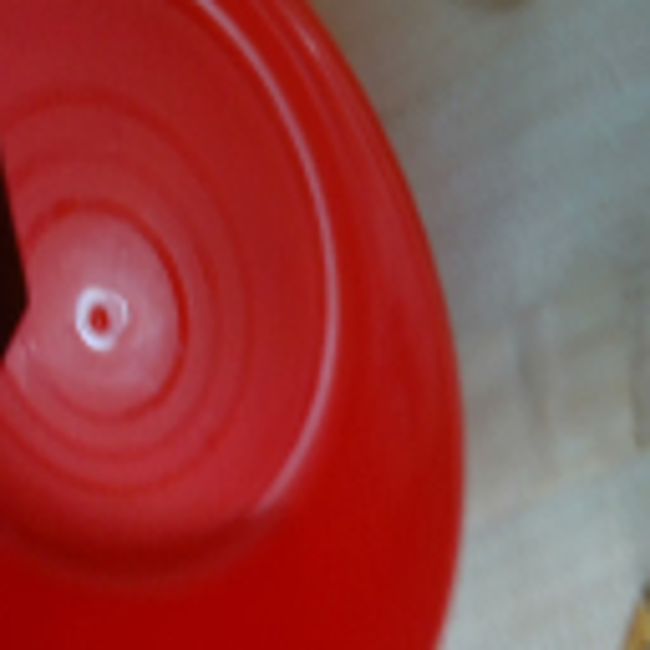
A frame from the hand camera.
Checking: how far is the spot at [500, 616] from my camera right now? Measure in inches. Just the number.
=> 6.3
